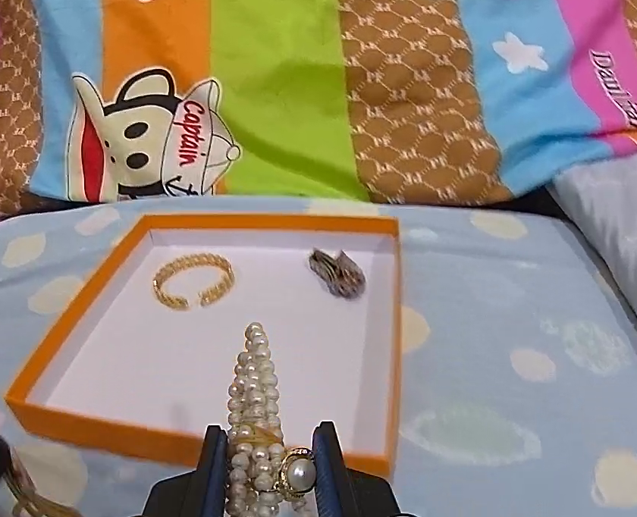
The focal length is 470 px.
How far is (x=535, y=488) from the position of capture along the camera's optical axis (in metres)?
0.189

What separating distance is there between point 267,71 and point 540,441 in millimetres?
433

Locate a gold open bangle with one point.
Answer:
(193, 280)

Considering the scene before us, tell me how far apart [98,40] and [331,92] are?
27.9cm

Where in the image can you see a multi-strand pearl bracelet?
(265, 423)

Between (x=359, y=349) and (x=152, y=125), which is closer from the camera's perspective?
(x=359, y=349)

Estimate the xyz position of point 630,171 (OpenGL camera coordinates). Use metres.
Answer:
(0.320, 0.100, -0.400)

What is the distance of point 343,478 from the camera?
3.64 inches

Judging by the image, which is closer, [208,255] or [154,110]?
[208,255]

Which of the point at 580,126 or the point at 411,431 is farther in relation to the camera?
the point at 580,126

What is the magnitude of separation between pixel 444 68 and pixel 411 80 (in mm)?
41

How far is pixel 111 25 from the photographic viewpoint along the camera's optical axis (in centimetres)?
47.2

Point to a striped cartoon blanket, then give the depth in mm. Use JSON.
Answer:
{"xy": [269, 6], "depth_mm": 482}

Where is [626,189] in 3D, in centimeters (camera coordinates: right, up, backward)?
(28.8, 7.4, -36.9)

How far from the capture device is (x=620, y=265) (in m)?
0.301

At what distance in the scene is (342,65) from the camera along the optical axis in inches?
18.60

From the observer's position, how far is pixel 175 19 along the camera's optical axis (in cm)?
48.3

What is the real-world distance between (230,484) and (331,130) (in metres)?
0.429

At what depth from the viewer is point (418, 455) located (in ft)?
0.695

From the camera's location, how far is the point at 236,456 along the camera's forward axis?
10.9 centimetres
